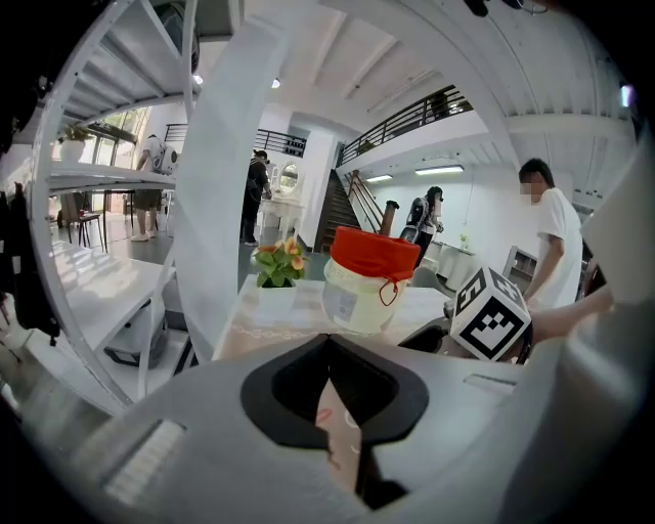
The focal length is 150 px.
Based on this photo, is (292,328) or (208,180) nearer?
(292,328)

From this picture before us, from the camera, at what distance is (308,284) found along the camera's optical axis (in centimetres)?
45.4

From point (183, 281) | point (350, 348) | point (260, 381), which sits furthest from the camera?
point (183, 281)

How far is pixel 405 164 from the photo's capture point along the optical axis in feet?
10.949

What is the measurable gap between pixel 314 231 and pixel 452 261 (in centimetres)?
281.1

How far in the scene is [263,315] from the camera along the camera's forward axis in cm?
27.1

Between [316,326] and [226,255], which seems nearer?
[316,326]

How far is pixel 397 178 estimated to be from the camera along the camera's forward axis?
4036 mm

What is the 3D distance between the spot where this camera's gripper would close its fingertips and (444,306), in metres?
0.175

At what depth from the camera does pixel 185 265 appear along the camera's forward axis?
1.552 ft

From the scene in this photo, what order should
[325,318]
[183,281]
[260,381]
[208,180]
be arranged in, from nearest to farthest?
1. [260,381]
2. [325,318]
3. [208,180]
4. [183,281]

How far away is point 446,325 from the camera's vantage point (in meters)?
0.186

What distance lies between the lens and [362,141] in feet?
14.280

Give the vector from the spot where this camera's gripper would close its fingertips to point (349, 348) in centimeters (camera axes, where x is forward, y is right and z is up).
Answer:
(-2.7, 0.5, 0.1)

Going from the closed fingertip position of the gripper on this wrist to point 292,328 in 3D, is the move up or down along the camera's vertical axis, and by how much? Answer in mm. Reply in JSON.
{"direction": "down", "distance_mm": 72}

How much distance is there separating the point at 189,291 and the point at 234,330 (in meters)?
0.505

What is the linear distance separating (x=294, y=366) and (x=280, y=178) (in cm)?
327.5

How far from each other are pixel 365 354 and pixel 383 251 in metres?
0.194

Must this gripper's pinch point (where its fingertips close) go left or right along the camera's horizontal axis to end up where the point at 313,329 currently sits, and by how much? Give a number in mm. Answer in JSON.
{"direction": "left", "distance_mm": 33}

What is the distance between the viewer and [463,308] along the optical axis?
0.450 ft

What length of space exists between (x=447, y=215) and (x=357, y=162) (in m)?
3.021

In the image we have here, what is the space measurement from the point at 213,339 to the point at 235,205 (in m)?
0.667

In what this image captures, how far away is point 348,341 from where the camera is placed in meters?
0.093

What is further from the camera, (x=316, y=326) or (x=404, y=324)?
(x=404, y=324)

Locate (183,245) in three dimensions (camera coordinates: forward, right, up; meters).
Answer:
(0.450, -0.530, 0.053)

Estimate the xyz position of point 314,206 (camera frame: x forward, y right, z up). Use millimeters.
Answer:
(2666, -216, 954)

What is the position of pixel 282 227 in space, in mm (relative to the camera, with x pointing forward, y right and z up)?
(2599, -762, 554)
